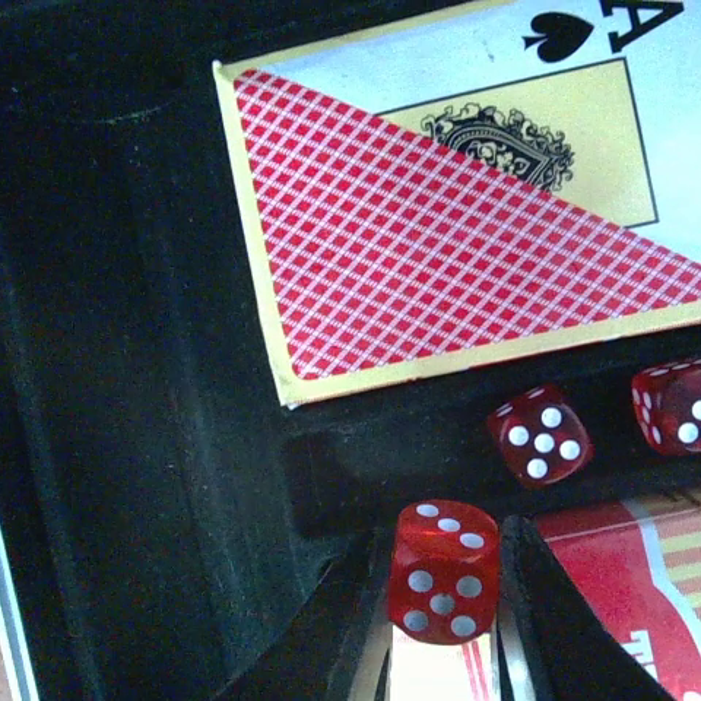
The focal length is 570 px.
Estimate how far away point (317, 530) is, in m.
0.110
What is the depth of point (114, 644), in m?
0.112
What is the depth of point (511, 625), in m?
0.064
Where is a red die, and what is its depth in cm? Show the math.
Position in the image: (447, 548)
Opposite edges: (440, 643), (448, 500)
Size in pixels = sqrt((448 - 440)^2 + (643 - 500)^2) = 143 px
True size: about 2.0 cm
Depth = focal length * true size / size in pixels = 570 * 2.0 / 143 = 8.0 cm
